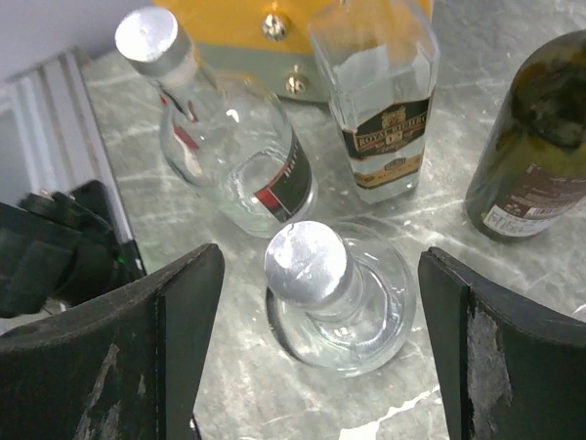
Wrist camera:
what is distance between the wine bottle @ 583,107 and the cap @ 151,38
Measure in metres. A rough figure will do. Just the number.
0.21

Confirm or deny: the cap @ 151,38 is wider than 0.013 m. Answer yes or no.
Yes

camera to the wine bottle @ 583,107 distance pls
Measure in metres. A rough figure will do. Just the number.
0.20

